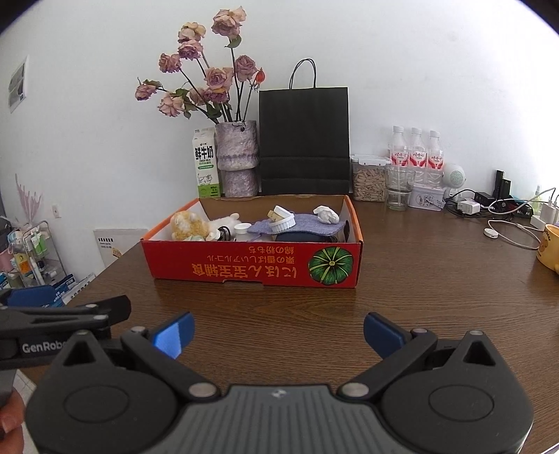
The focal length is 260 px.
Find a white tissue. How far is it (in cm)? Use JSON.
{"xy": [327, 215], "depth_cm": 40.4}
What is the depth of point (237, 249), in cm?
34.5
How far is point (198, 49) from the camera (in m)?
0.478
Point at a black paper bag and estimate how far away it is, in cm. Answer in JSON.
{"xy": [305, 123], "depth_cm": 65.5}
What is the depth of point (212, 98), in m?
0.579
